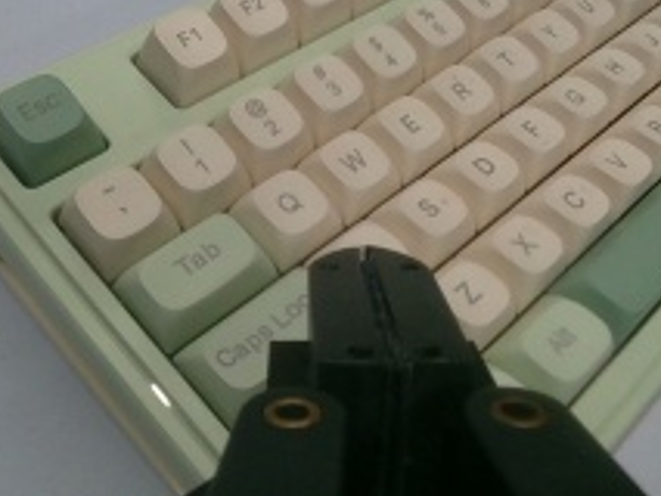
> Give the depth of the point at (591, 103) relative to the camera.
17.1cm
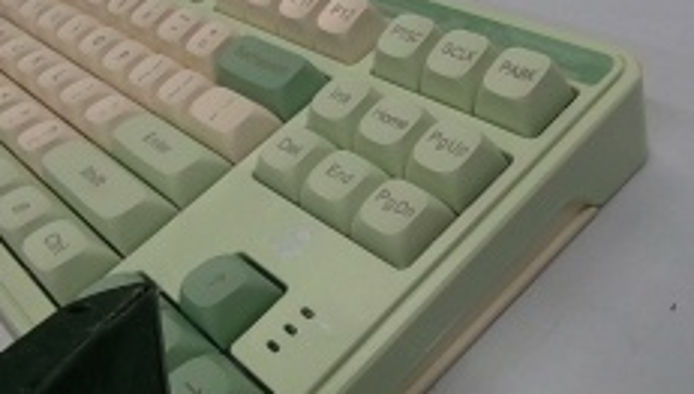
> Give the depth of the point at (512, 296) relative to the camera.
15.4cm
